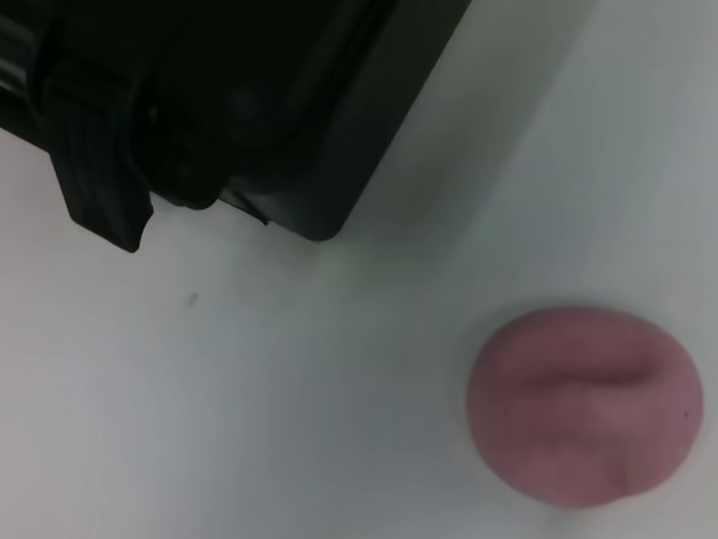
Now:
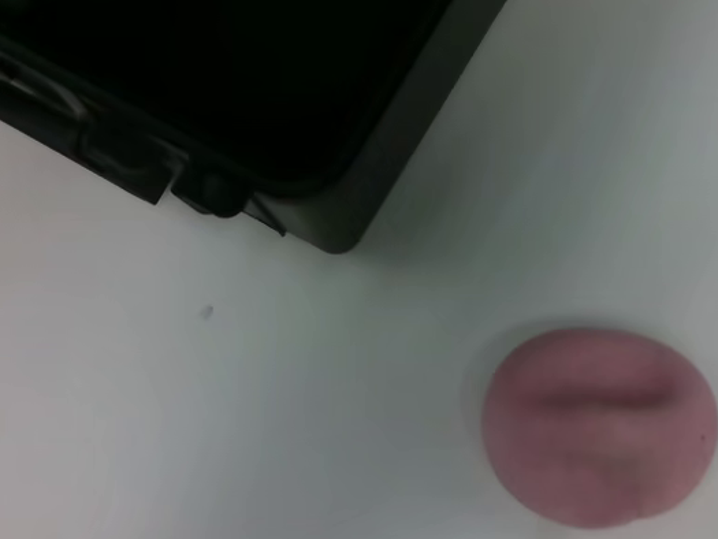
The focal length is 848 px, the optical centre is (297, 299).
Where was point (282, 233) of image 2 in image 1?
[265, 222]
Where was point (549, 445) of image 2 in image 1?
[533, 426]
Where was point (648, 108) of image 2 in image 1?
[626, 87]
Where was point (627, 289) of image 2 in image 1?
[608, 268]
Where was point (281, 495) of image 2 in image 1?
[269, 484]
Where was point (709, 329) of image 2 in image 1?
[691, 306]
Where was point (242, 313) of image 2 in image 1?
[226, 304]
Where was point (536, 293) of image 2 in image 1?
[519, 275]
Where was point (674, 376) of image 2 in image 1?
[657, 354]
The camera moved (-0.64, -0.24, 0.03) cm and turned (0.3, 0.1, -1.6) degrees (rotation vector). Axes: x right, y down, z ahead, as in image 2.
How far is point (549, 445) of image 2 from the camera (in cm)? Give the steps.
Same point in image 1: (533, 426)
Lens distortion: small
With the camera's turn undone = (533, 426) rotated by (-0.3, -0.1, 1.6) degrees = (528, 437)
Parallax in x = 528 - 549 = -21 px
Pixels from centre = 528 - 297 = 231 px
Depth = (focal length * move right - pixels from centre * move ahead) / parallax = (848 * (-0.64) - 231 * 0.03) / (-21) = (-542.72 - 6.93) / (-21) = -549.65 / (-21) = 26.2 cm
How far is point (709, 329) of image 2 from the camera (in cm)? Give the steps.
Same point in image 1: (691, 306)
Lens distortion: small
With the camera's turn undone = (691, 306) rotated by (-0.3, -0.1, 1.6) degrees = (689, 321)
Parallax in x = 689 - 709 = -20 px
Pixels from centre = 689 - 297 = 392 px
Depth = (focal length * move right - pixels from centre * move ahead) / parallax = (848 * (-0.64) - 392 * 0.03) / (-20) = (-542.72 - 11.76) / (-20) = -554.48 / (-20) = 27.7 cm
